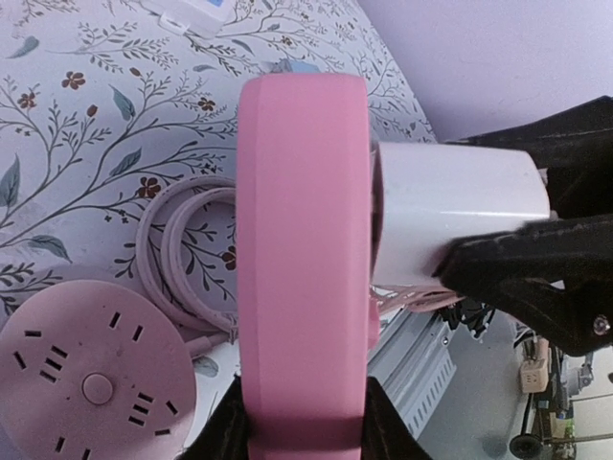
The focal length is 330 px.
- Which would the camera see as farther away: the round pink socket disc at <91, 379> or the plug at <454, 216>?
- the round pink socket disc
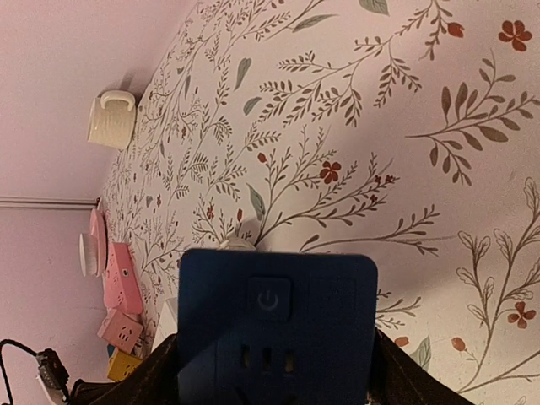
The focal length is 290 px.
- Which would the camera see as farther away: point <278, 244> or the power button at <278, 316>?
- point <278, 244>
